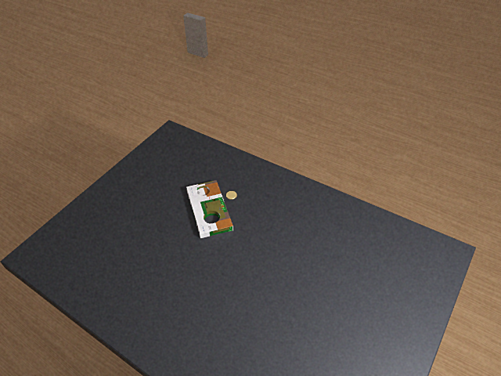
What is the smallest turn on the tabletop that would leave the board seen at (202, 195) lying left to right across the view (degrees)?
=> 72
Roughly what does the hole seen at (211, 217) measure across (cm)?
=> 4
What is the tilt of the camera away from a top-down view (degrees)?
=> 43
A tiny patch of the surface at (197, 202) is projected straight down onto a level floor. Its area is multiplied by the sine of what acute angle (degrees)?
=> 90
